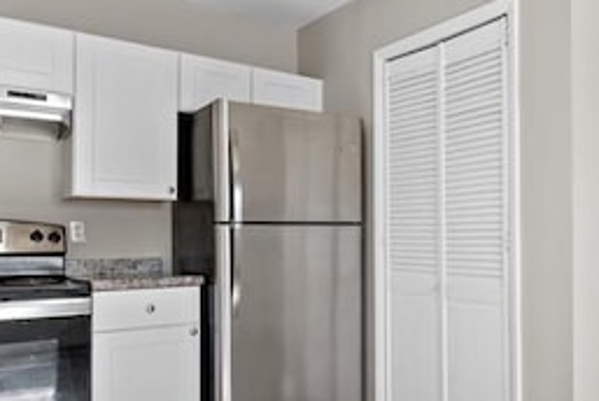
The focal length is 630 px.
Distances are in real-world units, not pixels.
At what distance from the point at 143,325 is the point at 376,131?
1.49 metres

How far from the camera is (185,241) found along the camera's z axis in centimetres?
361

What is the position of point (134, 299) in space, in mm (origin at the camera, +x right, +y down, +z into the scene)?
(-702, 456, 3107)

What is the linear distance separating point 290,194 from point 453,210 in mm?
847

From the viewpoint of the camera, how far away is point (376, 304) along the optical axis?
11.1ft

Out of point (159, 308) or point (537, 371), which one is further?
point (159, 308)

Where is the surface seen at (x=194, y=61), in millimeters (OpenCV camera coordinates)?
(-498, -716, 3585)

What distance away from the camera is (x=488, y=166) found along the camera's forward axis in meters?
2.70

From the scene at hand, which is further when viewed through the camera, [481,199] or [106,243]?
[106,243]

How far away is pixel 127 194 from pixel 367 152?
1.22 m

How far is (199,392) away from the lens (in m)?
3.24

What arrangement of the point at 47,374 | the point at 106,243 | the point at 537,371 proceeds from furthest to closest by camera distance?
the point at 106,243 → the point at 47,374 → the point at 537,371

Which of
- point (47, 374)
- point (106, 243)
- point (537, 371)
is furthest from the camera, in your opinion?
point (106, 243)

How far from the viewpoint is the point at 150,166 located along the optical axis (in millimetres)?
3448

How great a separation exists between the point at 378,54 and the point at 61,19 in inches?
63.8

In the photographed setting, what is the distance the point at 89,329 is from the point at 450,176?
1.71 metres

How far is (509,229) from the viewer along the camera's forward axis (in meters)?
2.55

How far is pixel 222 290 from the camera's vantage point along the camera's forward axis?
10.4ft

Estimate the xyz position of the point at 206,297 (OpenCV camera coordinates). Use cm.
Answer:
(-42, 49, 331)

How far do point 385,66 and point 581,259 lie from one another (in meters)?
1.59

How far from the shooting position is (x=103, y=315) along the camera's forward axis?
305cm

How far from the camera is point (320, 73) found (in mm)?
4038
